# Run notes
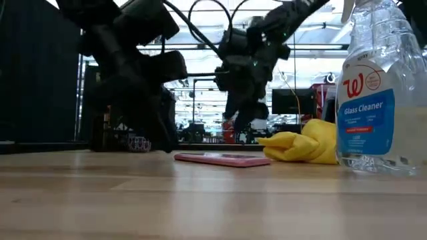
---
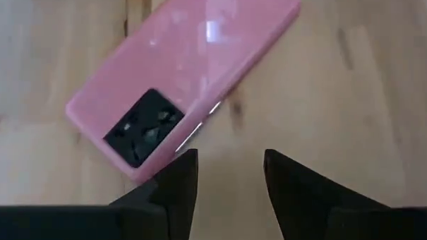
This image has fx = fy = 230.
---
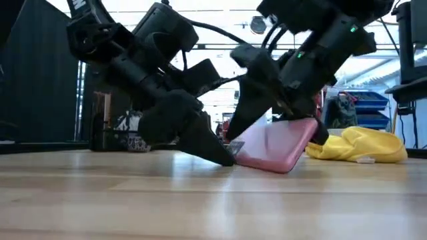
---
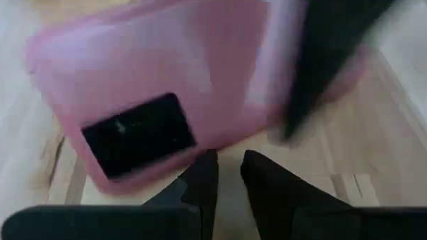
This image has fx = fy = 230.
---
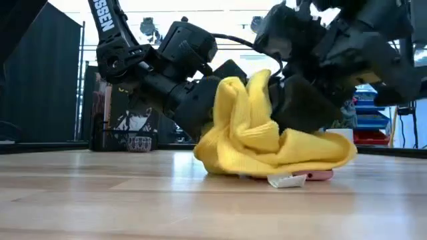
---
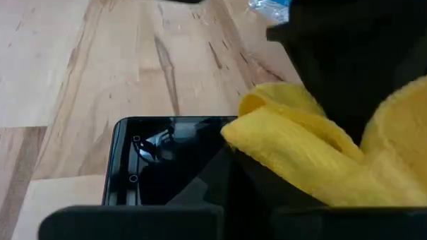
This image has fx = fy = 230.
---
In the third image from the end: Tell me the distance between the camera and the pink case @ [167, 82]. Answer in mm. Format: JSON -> {"value_mm": 95}
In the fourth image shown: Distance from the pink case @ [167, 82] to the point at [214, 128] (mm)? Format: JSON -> {"value_mm": 31}
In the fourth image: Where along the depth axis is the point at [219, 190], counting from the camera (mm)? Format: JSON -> {"value_mm": 105}
